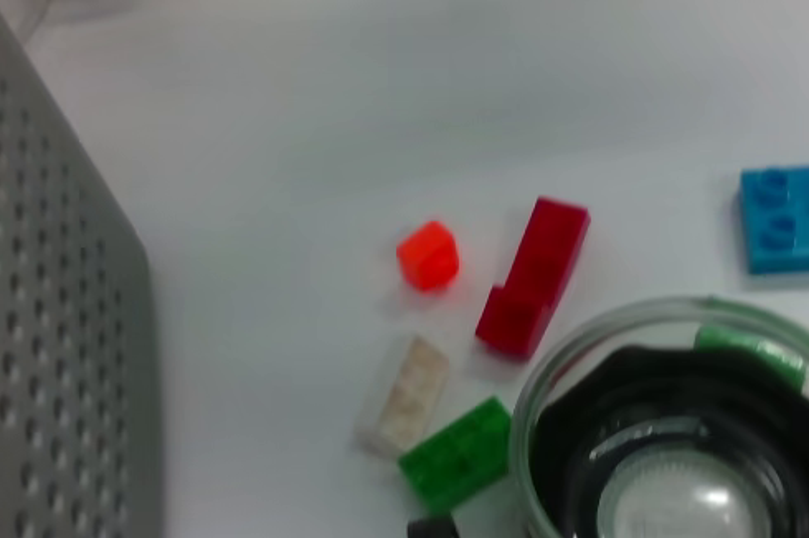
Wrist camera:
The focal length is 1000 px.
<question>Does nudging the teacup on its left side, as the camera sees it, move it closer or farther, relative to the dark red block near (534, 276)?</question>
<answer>farther</answer>
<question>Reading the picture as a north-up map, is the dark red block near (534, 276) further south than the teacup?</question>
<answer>no</answer>
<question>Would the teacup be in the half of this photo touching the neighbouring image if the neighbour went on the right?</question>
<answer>yes</answer>
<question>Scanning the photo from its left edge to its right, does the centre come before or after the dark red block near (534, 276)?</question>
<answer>before</answer>
